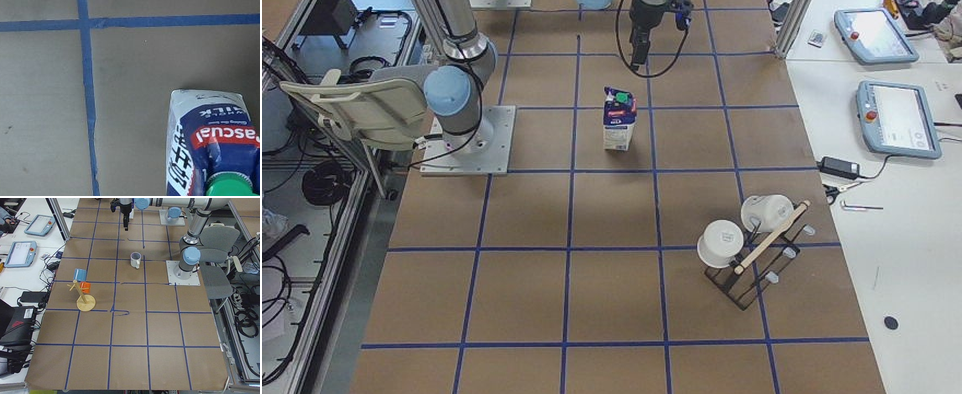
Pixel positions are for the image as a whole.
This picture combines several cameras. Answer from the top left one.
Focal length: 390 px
[request] Range to the milk at (x=217, y=178)?
[reply] about 24.0 centimeters
[request] Give the depth of pixel (x=247, y=104) relative to the camera.
[reply] about 41.3 centimeters
[request] What's the depth of pixel (x=104, y=109) in this frame?
[reply] about 43.2 centimeters
[request] Along the viewing direction, how far away is pixel (x=150, y=161)?
[reply] about 44.2 centimeters
[request] Can you tell if pixel (x=248, y=162) is more than 10 centimeters away from the camera? Write 1 for yes and 0 for no.
[reply] 1
[request] At what distance from the camera does pixel (x=199, y=150) appear?
[reply] about 24.8 centimeters
[request] Does the gap between the lens and pixel (x=105, y=189) exceed 100 centimeters? Write 1 for yes and 0 for no.
[reply] 0
[request] What's the camera depth reading for pixel (x=34, y=72)?
[reply] about 42.9 centimeters
